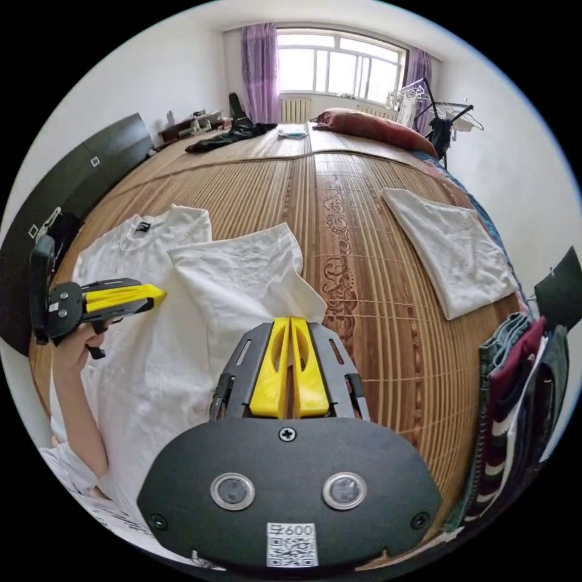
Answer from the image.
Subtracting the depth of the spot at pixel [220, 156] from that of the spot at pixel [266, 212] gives -20.7 cm.
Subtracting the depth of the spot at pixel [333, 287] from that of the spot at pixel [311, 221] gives 7.3 cm.
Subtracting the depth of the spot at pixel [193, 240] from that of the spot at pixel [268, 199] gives 7.0 cm.
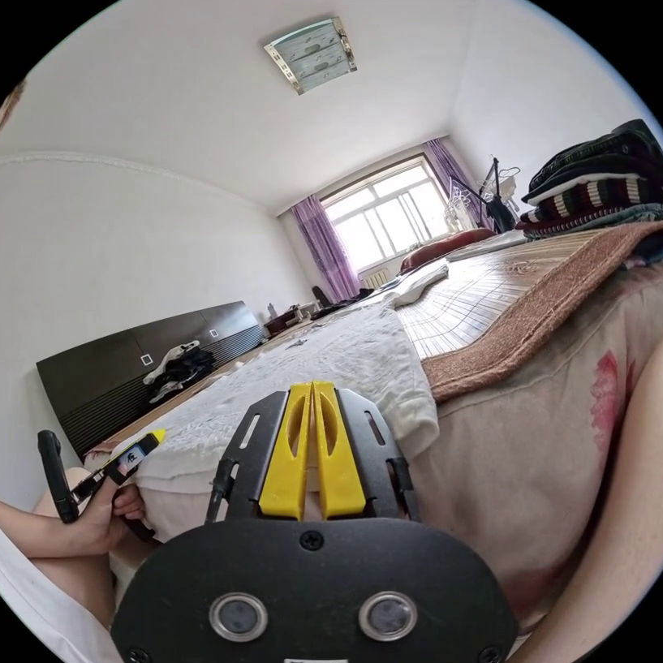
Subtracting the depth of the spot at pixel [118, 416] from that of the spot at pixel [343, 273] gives 345.0 cm.
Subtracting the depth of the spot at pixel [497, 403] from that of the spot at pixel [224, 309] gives 219.0 cm.
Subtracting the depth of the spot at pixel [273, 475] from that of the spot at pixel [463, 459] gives 4.8 cm.
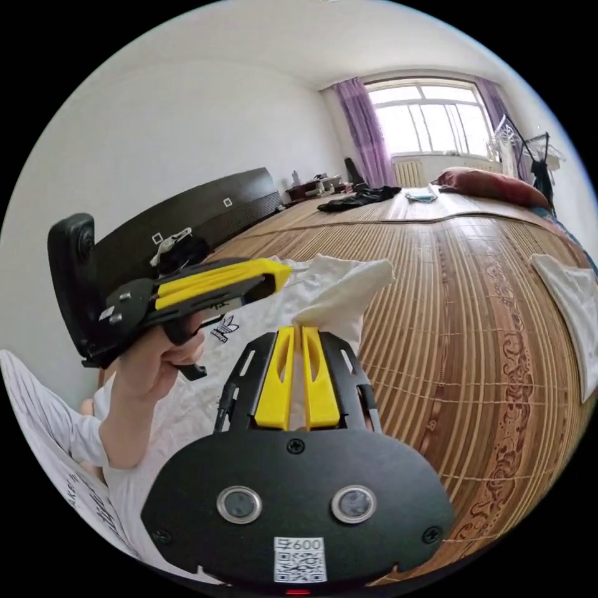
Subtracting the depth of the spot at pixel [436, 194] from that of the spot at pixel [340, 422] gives -63.0 cm.
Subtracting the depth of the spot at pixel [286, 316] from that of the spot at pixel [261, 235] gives 61.7 cm.
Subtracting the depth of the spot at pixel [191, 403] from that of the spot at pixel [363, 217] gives 44.7 cm.
